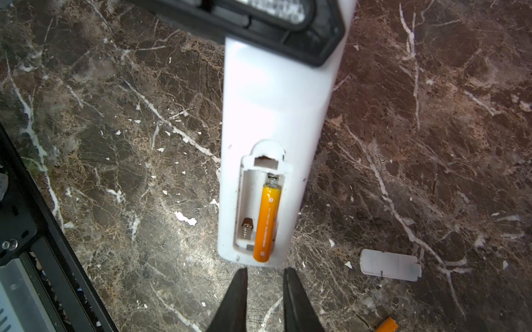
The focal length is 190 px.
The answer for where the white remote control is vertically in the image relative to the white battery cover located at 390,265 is up.
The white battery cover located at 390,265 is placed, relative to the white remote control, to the right in this shot.
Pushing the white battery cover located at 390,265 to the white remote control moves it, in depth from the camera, closer
